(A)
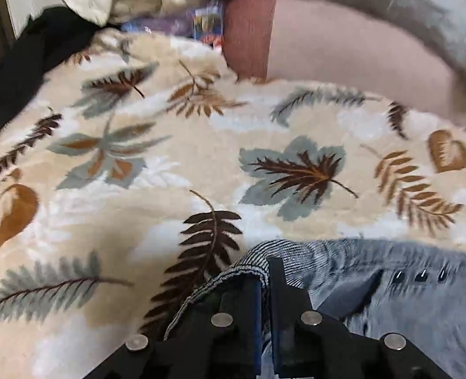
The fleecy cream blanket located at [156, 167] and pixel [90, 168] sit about 0.090 m from each other.
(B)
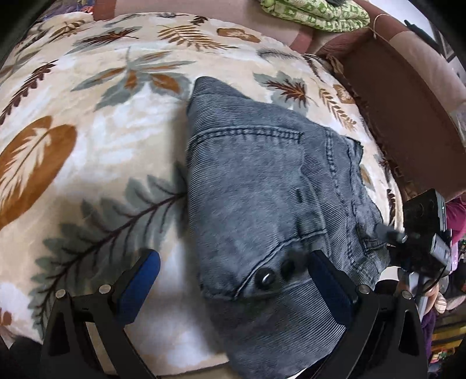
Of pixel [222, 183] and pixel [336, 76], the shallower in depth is pixel [222, 183].
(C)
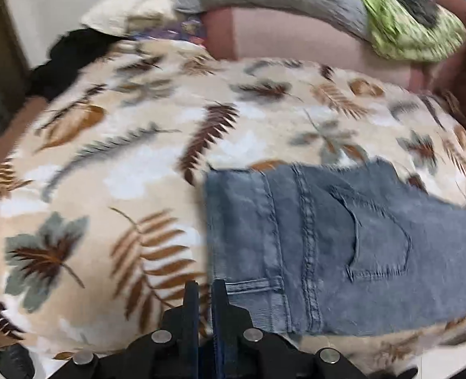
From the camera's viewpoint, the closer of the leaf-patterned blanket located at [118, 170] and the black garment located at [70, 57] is the leaf-patterned blanket.
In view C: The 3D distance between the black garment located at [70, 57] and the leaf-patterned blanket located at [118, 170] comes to 0.525 m.
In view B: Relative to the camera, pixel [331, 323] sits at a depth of 0.082 m.
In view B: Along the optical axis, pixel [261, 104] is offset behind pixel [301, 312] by 0.040 m.
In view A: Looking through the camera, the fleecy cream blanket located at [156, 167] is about 0.324 m away.
